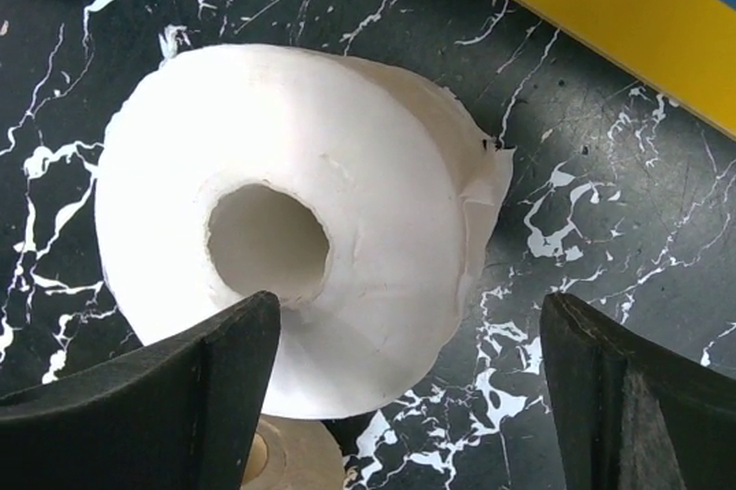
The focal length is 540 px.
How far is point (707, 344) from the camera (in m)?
0.240
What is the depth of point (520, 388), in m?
0.259
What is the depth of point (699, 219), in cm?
22.7
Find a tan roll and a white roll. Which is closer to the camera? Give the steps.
Tan roll: pixel (293, 479), depth ≈ 23.2 cm
White roll: pixel (333, 182), depth ≈ 13.8 cm
Compare the depths: 13.8 < 23.2
Closer to the camera: white roll
